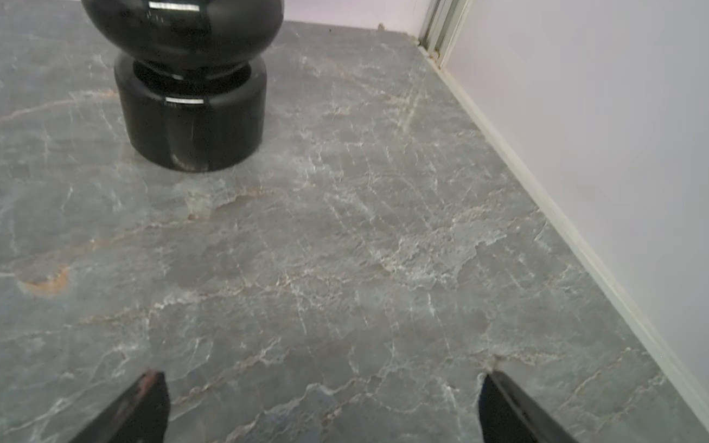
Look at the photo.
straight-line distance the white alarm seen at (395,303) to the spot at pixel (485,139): No white alarm visible
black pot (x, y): (184,42)
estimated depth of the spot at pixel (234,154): 23.0 centimetres
